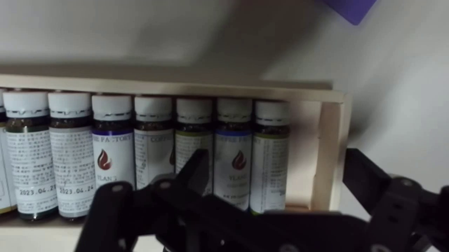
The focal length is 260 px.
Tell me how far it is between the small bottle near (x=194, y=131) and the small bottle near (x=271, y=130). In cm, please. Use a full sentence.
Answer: The real-world distance between the small bottle near (x=194, y=131) and the small bottle near (x=271, y=130) is approximately 4.5 cm.
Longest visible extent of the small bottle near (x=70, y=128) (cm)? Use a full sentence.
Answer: The estimated length of the small bottle near (x=70, y=128) is 7.6 cm.
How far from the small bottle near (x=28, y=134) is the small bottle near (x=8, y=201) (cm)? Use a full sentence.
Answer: The estimated distance from the small bottle near (x=28, y=134) to the small bottle near (x=8, y=201) is 4.7 cm.
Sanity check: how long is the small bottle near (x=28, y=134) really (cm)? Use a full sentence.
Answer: The estimated length of the small bottle near (x=28, y=134) is 7.6 cm.
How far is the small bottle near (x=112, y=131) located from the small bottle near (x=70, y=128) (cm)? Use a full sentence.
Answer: A string stretched from the small bottle near (x=112, y=131) to the small bottle near (x=70, y=128) would measure 2.3 cm.
